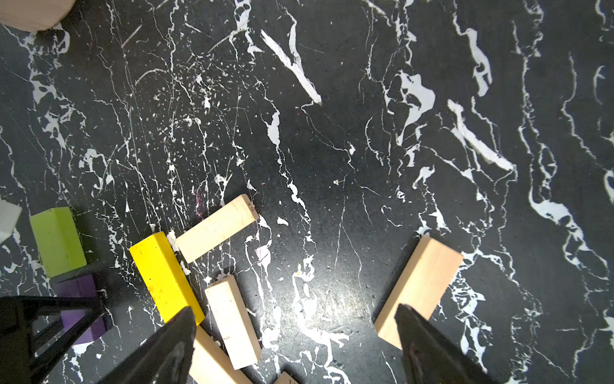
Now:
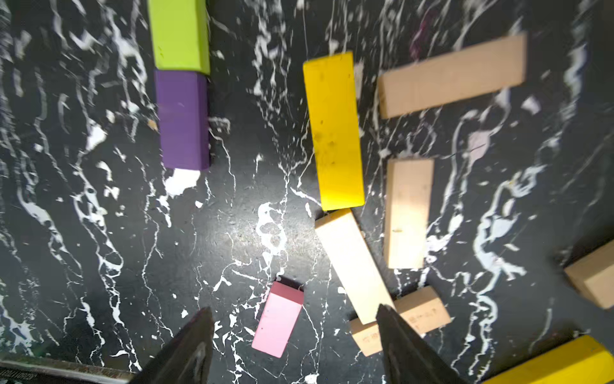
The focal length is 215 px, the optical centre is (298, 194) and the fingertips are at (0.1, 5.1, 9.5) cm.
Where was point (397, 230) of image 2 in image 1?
[227, 337]
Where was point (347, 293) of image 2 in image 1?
out of view
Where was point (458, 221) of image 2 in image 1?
[278, 311]
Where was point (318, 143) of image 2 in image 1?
[152, 293]
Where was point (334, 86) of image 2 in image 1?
[149, 255]
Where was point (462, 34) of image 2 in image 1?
[222, 196]
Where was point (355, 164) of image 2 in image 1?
[180, 298]
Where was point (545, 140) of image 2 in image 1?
[303, 238]
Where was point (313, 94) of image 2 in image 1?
[140, 263]
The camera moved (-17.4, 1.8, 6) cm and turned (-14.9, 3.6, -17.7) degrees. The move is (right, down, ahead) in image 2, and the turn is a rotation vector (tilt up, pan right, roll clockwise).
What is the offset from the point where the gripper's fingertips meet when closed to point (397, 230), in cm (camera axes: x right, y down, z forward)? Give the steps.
Match in image 1: (227, 337)
Lens distortion: small
With the camera's turn undone = (227, 337) rotated by (14.9, -3.6, 17.7) degrees = (192, 244)
Disparity in x = 192 - 397 = -205 px
Pixels from centre = 192 - 298 = -106 px
Depth = (focal length × move right - pixels from centre × move ahead) / disparity = (215 × (-17.4) - (-106) × 6) / (-205) = (-3741 - (-636)) / (-205) = -3105 / (-205) = 15.1 cm
Right of the camera = (x - centre x) × depth / focal length = (397 - 298) × 15.1 / 215 = 7.0 cm
Down from the camera = (y - centre y) × depth / focal length = (230 - 194) × 15.1 / 215 = 2.5 cm
Offset = (right, down, depth) - fingertips = (7.0, 2.5, 15.1) - (0.1, 5.1, 9.5) = (6.9, -2.6, 5.6) cm
Between the fingers? no
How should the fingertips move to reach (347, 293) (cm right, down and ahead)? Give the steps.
Match in image 1: out of view, so can't triangulate
Depth by eye ≈ 17.0 cm
Right of the camera ≈ 3.9 cm
Down from the camera ≈ 7.3 cm
Offset = (right, down, depth) - fingertips = (3.9, 7.3, 17.0) - (0.1, 5.1, 9.5) = (3.8, 2.2, 7.5) cm
Between the fingers? no
